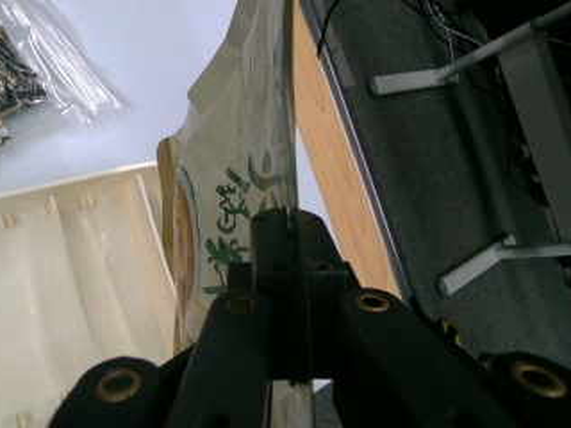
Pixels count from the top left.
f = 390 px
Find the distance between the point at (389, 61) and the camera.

60.3 inches

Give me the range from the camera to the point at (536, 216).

76.7 inches

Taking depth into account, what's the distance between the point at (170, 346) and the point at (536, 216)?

82.6 inches

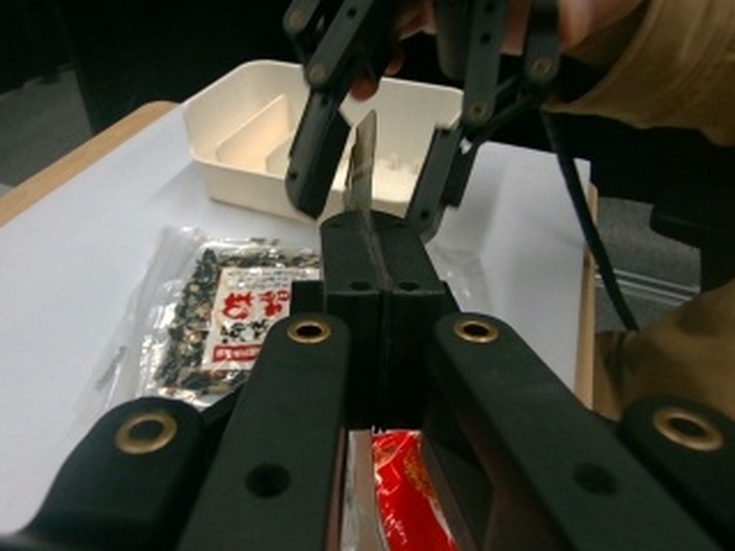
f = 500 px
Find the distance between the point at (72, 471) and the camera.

2.0 inches

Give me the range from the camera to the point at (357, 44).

7.1 inches

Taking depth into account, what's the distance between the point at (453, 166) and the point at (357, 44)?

2.4 inches

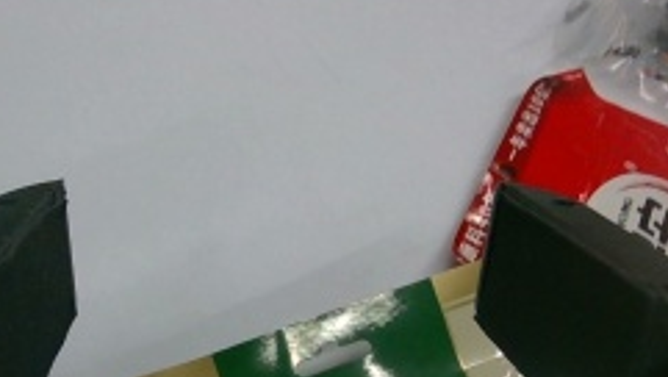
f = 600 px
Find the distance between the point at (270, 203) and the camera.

9.2 inches

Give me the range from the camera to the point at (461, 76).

12.2 inches

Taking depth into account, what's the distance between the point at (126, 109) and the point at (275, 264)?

3.9 inches

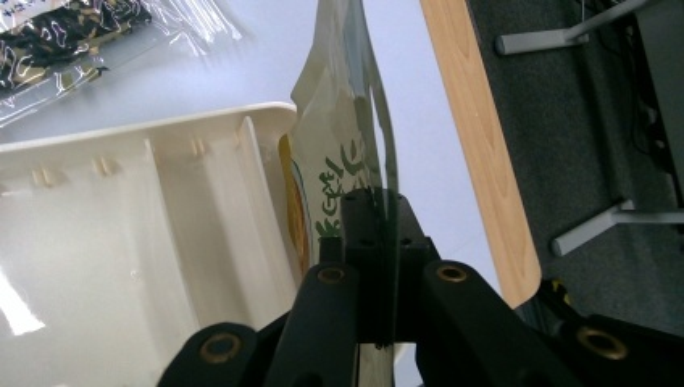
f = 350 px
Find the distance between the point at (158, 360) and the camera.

8.0 inches

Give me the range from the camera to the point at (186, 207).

8.4 inches

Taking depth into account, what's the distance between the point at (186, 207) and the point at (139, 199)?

1.0 inches

